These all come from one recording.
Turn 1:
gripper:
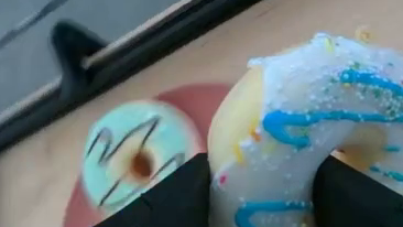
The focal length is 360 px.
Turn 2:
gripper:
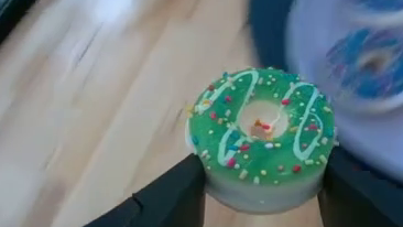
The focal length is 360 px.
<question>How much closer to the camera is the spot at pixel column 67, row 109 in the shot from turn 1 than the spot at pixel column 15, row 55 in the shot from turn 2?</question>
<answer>0.054 meters</answer>
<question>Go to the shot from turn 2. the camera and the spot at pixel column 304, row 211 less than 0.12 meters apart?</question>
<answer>No</answer>
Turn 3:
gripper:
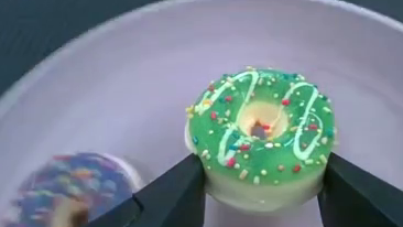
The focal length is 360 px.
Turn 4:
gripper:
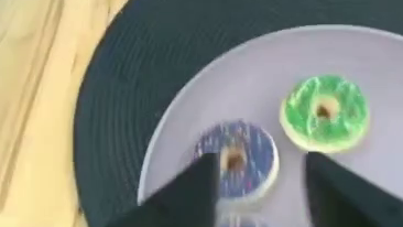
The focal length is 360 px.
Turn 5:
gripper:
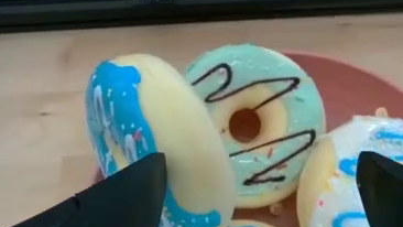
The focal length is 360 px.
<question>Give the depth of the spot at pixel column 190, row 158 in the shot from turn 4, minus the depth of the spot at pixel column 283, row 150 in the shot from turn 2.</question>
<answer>0.112 meters</answer>
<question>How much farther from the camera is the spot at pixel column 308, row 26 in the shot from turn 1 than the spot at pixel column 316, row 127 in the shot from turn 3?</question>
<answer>0.148 meters</answer>
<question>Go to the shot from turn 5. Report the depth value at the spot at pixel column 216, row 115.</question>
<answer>Roughly 0.179 meters</answer>
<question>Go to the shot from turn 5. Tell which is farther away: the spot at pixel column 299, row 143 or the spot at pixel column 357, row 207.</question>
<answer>The spot at pixel column 299, row 143</answer>
